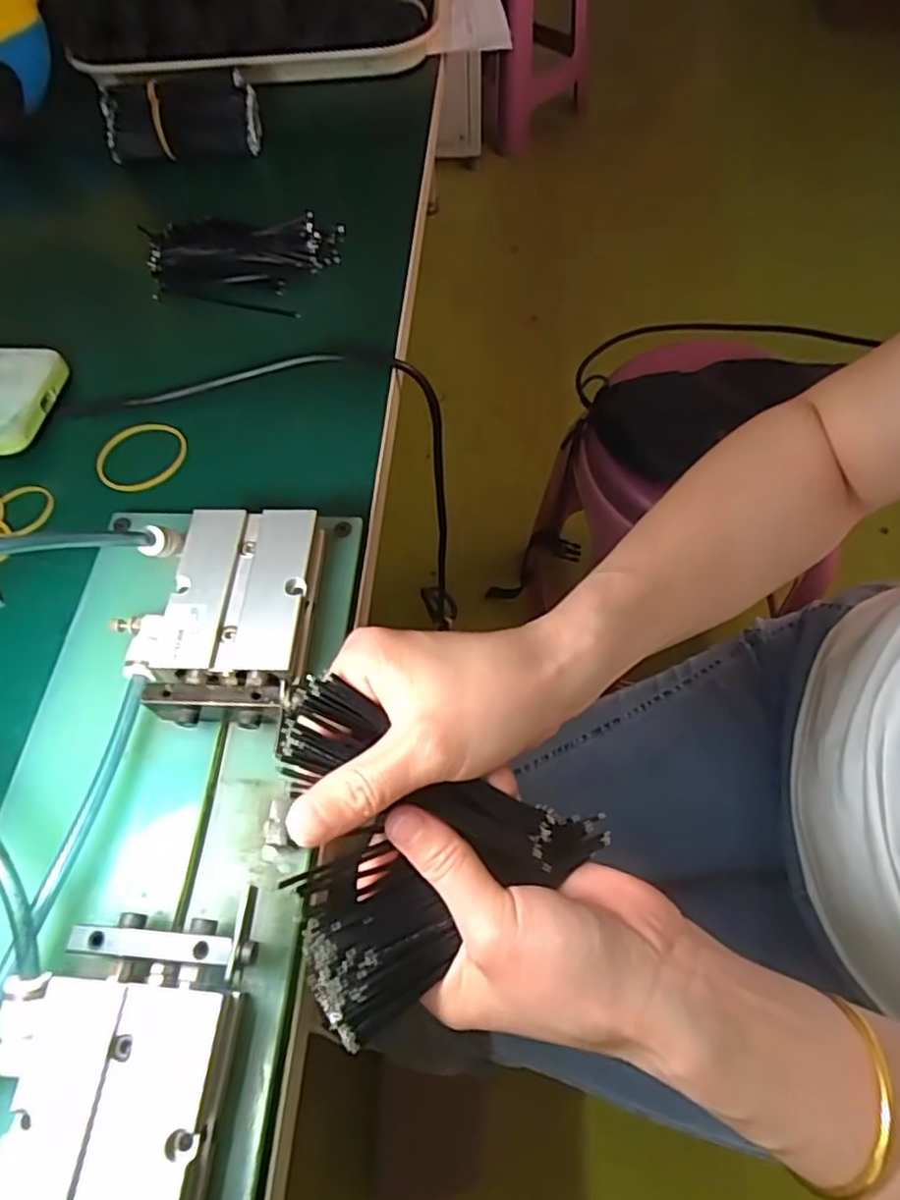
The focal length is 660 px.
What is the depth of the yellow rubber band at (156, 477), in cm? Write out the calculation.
Endpoints: (96, 458), (186, 458)
Actual span: about 4.7 cm
Span in the image = 186 - 96 = 90 px
Depth = focal length * actual span / span in the image = 660 * 4.7 / 90 = 34.5 cm
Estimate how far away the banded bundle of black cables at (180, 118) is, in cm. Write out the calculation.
Endpoints: (103, 122), (259, 113)
Actual span: about 11.2 cm
Span in the image = sqrt((259 - 103)^2 + (122 - 113)^2) = 156 px
Depth = focal length * actual span / span in the image = 660 * 11.2 / 156 = 47.4 cm
